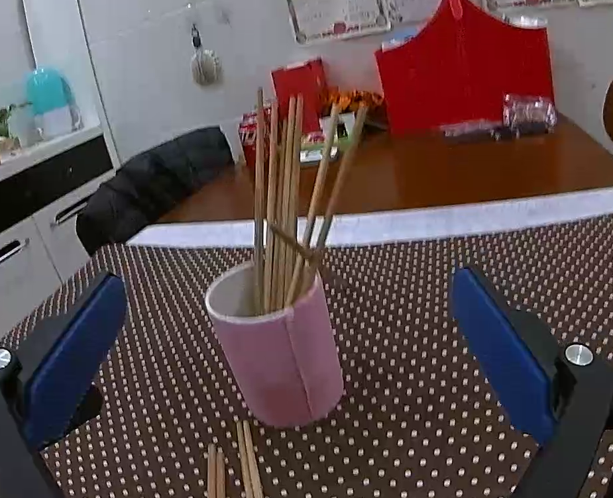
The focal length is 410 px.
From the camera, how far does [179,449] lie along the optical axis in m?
0.289

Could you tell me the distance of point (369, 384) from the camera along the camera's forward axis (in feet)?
1.051

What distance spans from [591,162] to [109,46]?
151.6cm

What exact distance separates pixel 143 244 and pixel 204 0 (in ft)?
2.833

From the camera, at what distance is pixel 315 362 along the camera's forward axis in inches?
10.92

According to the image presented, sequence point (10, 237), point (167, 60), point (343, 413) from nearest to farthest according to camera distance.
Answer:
point (343, 413) → point (10, 237) → point (167, 60)

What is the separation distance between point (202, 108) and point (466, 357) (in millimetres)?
1196

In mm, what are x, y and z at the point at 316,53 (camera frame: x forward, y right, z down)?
(1066, 32, -549)

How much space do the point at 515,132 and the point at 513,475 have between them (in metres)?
0.723

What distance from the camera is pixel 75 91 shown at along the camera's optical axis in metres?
1.360

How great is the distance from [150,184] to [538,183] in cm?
76.2

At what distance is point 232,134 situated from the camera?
1.279m

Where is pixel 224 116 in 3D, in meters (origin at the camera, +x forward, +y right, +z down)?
(1.253, -0.264, -0.422)

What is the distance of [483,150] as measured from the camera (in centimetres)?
71.7

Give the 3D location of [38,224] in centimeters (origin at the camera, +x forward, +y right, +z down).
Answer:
(115.9, -89.0, -3.6)

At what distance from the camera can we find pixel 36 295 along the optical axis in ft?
3.766

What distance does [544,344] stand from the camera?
0.259 ft

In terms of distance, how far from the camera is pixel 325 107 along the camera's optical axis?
103.0 centimetres

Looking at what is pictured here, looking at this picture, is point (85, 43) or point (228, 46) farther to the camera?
point (85, 43)

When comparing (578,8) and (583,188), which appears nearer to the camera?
(583,188)

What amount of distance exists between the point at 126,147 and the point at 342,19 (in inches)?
37.77

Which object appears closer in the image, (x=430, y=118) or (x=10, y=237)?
(x=430, y=118)

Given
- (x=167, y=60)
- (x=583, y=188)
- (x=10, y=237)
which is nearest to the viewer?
(x=583, y=188)
